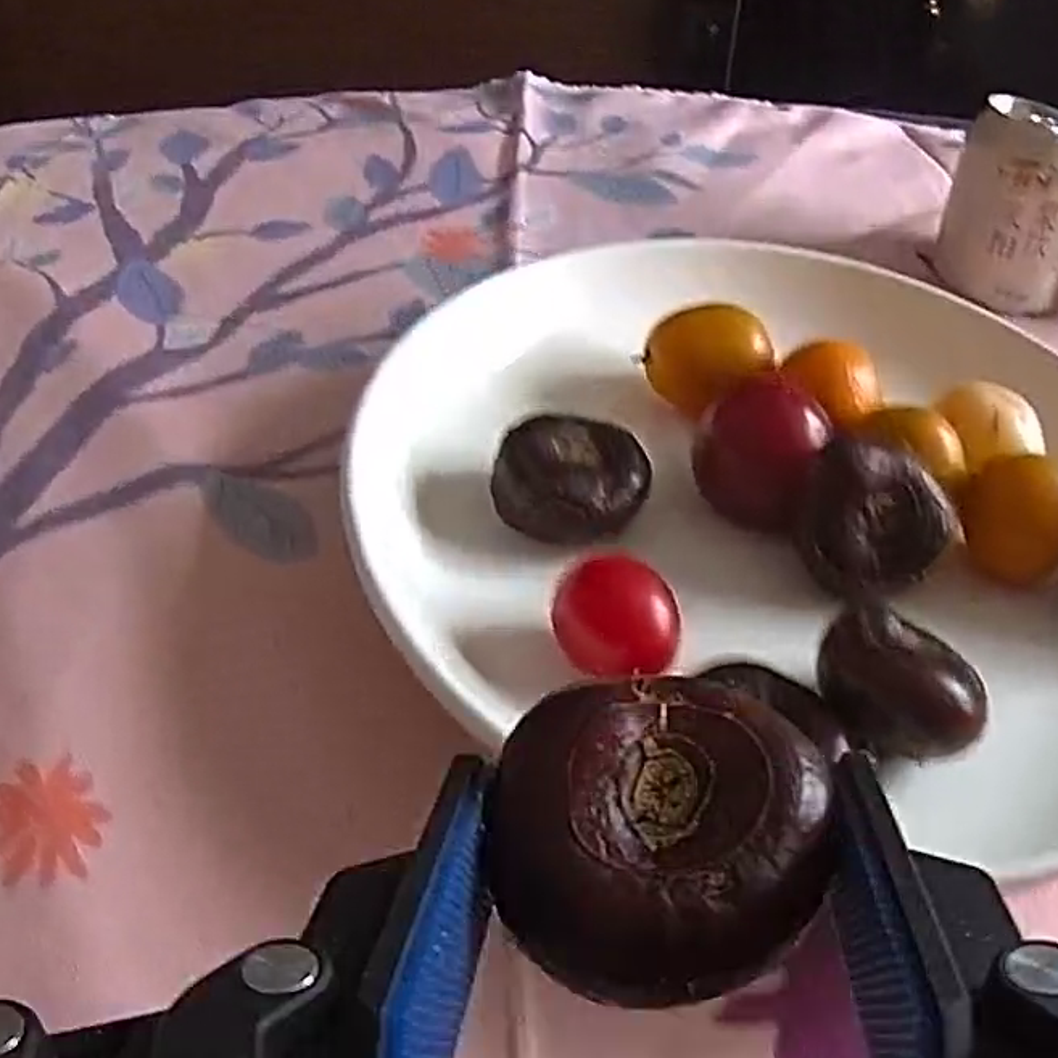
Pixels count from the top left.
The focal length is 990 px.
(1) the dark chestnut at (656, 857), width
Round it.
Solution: 4 cm
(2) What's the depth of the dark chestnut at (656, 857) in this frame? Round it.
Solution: 10 cm
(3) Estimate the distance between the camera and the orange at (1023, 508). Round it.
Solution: 26 cm
